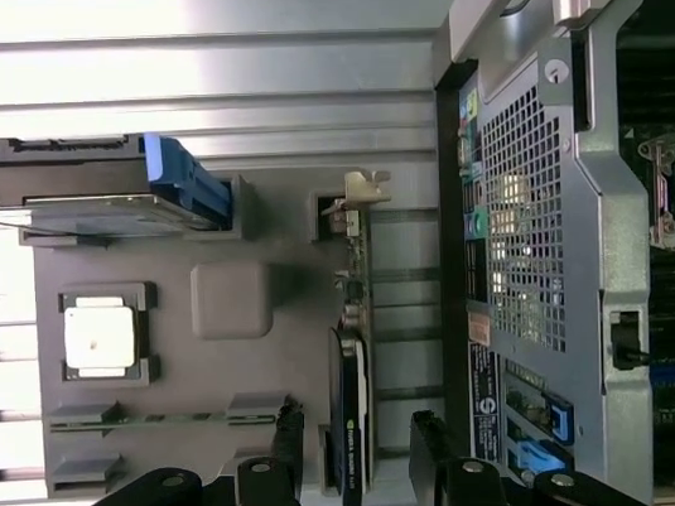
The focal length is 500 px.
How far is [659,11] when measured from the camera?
0.902 feet

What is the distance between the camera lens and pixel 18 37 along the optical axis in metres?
0.328

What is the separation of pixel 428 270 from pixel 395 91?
121 millimetres

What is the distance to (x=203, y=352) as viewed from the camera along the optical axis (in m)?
0.320

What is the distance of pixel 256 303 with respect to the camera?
0.183 metres

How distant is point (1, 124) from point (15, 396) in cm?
18.0

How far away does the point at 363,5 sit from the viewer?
1.090ft

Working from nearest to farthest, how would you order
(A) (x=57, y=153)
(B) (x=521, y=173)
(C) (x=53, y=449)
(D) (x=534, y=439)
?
(A) (x=57, y=153), (D) (x=534, y=439), (B) (x=521, y=173), (C) (x=53, y=449)

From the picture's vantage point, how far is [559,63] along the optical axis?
0.590 ft

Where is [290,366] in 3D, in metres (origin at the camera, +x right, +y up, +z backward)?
(-0.031, -0.075, -0.324)

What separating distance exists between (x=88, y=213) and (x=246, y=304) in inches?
3.14

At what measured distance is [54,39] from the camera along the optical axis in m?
0.328

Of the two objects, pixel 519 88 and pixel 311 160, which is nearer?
pixel 519 88

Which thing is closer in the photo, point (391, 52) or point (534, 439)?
point (534, 439)

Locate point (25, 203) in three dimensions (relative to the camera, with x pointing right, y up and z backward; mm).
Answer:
(-109, 17, -172)

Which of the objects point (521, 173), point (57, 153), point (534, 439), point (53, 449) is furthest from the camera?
point (53, 449)

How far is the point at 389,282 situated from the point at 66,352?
0.682ft

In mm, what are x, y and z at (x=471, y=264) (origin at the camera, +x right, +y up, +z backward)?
(82, -7, -303)

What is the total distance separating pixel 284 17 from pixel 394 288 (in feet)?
0.631

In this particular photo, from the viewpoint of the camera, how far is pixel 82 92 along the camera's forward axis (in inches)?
12.90

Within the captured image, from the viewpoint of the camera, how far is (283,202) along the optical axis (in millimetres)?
327

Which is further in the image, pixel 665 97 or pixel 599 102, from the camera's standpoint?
pixel 665 97

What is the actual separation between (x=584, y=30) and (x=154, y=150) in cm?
15.8
